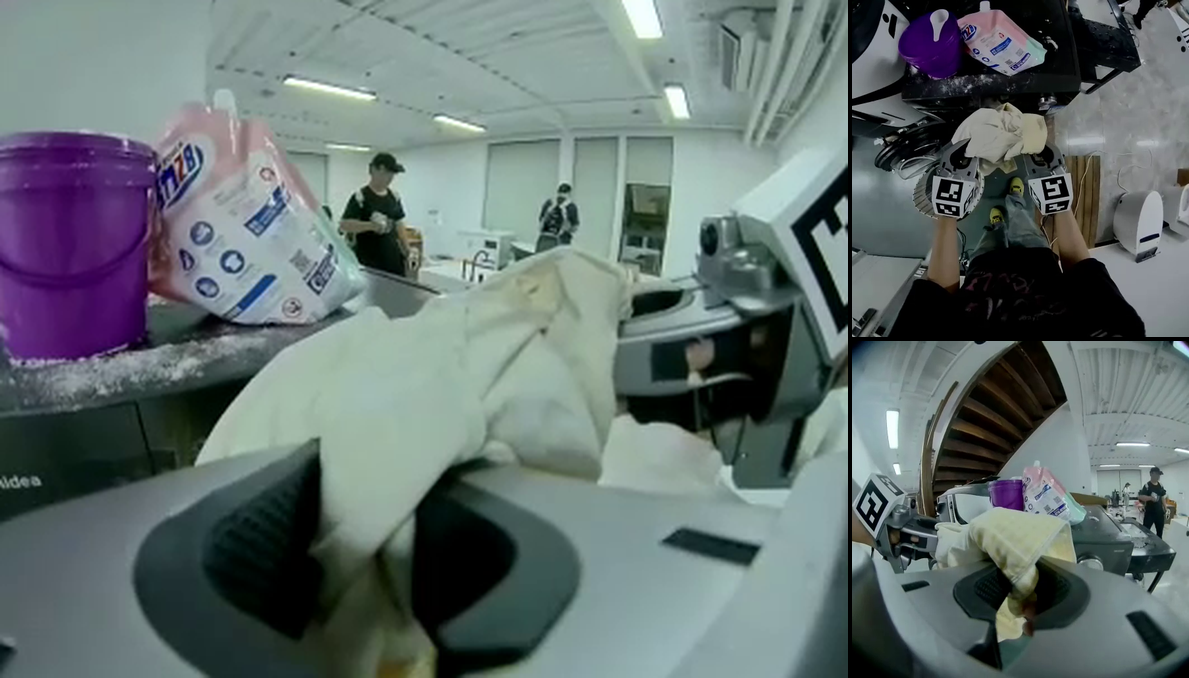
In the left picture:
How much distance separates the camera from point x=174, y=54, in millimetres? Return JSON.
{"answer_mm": 892}
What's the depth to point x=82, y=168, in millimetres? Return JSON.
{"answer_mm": 128}
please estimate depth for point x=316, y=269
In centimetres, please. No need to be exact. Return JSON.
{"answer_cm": 30}
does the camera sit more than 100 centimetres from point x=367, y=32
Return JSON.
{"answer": true}
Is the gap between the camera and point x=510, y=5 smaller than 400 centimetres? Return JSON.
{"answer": true}
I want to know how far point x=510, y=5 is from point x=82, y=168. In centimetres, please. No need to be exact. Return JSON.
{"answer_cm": 306}
